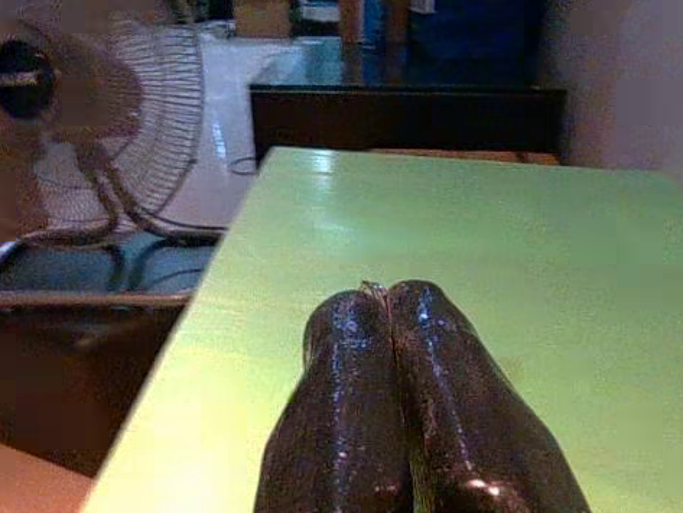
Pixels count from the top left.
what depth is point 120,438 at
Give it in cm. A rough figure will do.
The z-distance from the camera to point 120,438 is 31 centimeters.
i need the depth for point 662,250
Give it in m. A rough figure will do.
Looking through the camera, point 662,250 is about 0.49 meters away.
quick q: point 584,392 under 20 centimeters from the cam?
No.
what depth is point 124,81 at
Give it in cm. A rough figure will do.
From the lens, point 124,81 is about 75 centimeters away.
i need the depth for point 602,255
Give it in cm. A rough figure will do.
Point 602,255 has a depth from the camera of 48 centimeters.
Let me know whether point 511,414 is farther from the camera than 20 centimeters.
No.
